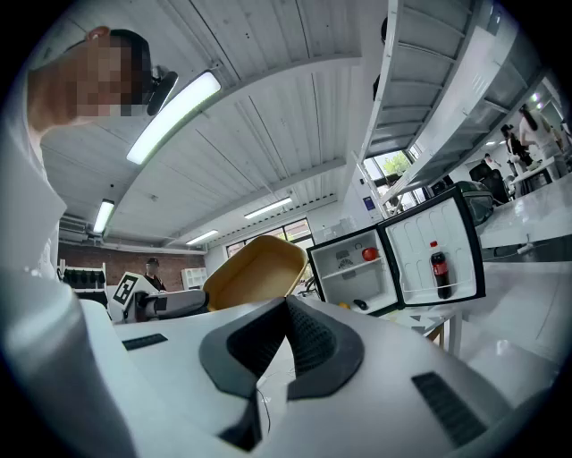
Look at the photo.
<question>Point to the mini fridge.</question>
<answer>(353, 267)</answer>
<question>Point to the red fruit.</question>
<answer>(370, 255)</answer>
